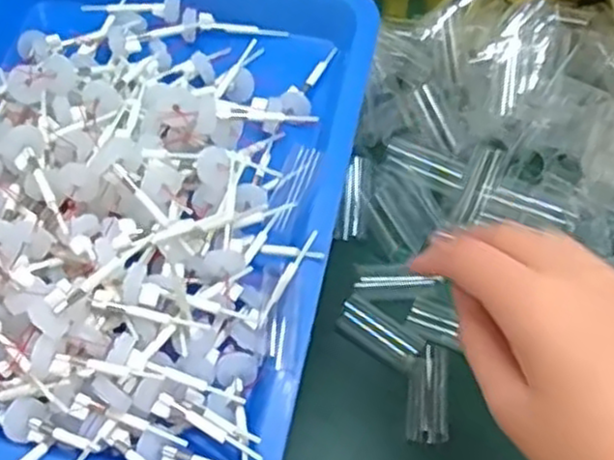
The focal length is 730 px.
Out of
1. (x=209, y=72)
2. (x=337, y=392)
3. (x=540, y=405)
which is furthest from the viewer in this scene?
(x=209, y=72)

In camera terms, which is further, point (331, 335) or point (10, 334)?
point (331, 335)

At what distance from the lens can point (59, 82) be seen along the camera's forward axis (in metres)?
0.404

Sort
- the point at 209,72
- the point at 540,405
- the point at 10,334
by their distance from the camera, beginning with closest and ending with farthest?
the point at 540,405, the point at 10,334, the point at 209,72

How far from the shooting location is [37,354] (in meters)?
0.326

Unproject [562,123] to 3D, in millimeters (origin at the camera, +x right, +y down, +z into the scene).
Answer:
(159, -67, 475)

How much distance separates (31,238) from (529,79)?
0.326 metres

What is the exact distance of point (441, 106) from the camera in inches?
19.15

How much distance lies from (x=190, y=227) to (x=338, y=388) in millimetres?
129

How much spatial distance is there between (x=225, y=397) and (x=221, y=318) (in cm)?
4.5

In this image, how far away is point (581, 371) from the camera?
235 millimetres

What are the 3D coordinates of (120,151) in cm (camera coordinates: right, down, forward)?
(-9.5, -4.0, 36.8)

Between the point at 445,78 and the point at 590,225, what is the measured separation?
0.438 ft

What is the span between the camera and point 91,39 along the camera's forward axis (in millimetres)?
466

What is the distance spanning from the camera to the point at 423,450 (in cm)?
39.4

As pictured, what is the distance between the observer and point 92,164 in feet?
1.180

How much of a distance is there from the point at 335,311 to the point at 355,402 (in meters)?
0.055

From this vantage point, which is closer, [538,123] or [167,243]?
[167,243]

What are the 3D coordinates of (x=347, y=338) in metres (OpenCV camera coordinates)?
(0.023, 0.063, 0.424)

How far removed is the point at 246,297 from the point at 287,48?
184 millimetres

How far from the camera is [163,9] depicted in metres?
0.476

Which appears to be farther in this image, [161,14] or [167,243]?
[161,14]

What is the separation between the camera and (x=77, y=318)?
0.349 meters
